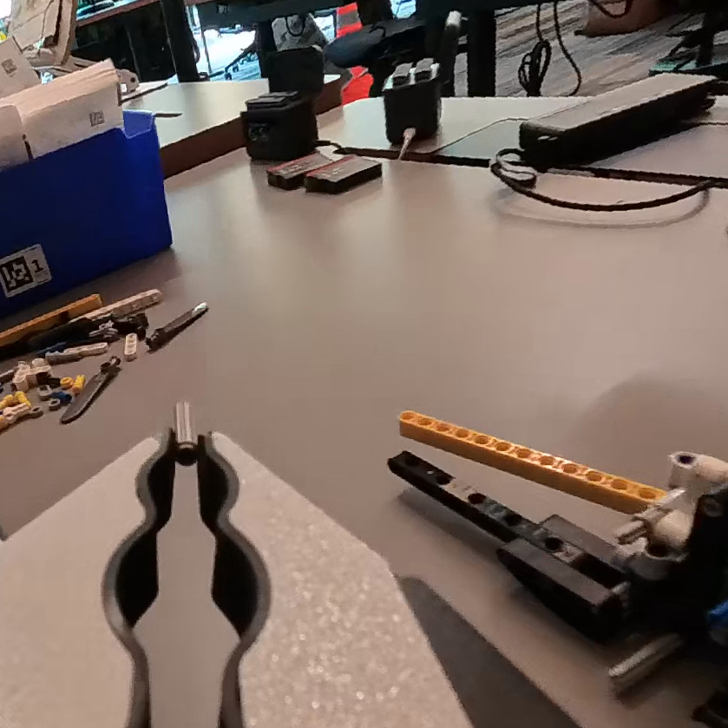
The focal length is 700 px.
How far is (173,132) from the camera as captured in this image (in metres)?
0.901

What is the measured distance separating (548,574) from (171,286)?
1.270 feet

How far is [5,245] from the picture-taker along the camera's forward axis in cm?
51.3

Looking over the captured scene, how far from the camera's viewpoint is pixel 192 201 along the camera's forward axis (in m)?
0.727

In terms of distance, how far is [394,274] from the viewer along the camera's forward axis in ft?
1.596

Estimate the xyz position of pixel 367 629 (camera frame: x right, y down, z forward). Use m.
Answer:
(0.000, 0.032, 0.084)

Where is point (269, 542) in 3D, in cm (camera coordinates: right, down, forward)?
(-1.4, 2.5, 9.7)

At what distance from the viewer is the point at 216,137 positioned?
34.51 inches

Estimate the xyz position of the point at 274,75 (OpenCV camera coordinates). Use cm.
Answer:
(-10.9, -30.1, 81.6)

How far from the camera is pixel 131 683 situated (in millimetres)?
69

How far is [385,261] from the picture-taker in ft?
1.675

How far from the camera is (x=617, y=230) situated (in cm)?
49.3

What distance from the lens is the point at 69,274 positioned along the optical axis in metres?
0.557
